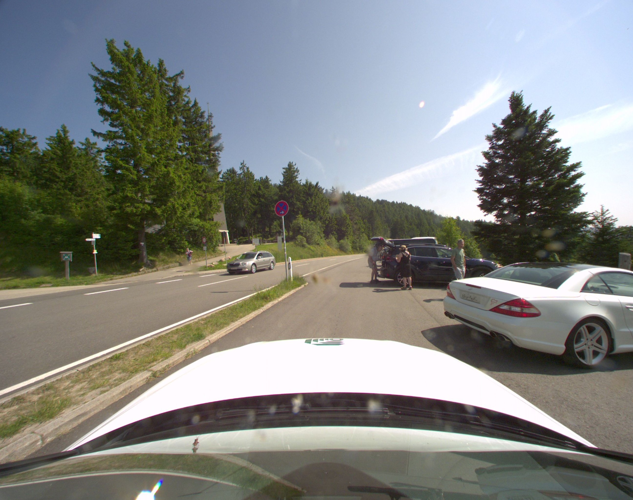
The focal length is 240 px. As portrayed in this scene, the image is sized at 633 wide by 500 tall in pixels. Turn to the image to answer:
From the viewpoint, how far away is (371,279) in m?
10.2

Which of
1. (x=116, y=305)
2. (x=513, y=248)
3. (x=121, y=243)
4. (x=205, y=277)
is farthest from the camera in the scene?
(x=121, y=243)

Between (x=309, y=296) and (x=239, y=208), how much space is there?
60.7 m

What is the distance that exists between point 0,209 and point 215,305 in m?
24.7

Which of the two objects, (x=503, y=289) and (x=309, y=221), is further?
(x=309, y=221)

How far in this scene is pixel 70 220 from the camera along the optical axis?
22733 mm

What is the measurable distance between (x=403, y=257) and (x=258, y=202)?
207ft

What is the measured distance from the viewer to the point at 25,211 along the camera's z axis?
65.2ft

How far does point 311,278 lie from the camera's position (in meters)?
12.1

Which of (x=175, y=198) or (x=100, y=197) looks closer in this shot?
(x=175, y=198)

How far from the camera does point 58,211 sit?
22975 millimetres

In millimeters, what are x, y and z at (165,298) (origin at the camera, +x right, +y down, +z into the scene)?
(-4936, 1579, 7538)

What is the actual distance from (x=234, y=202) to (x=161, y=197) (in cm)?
4691

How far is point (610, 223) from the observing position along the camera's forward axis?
19980 mm

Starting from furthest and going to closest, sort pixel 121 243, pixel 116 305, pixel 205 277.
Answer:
pixel 121 243, pixel 205 277, pixel 116 305

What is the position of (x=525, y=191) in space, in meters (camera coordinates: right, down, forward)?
(12.04, -3.35, 13.96)

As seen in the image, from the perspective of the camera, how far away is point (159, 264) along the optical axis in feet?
71.7

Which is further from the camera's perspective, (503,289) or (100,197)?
(100,197)

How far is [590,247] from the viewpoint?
20216mm

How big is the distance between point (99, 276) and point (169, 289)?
12.4 m

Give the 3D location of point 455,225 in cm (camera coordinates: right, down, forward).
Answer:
(1282, -219, 2257)

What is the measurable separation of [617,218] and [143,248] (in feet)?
133

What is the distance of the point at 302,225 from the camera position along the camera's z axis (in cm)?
5071
